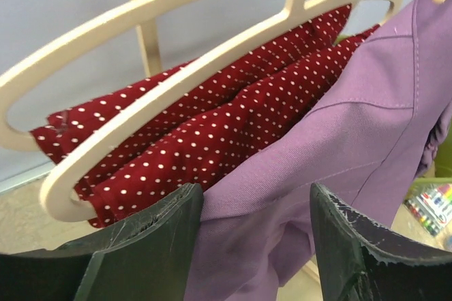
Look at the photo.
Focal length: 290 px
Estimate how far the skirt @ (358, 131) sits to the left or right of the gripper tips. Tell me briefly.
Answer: 5.5 centimetres to the right, roughly.
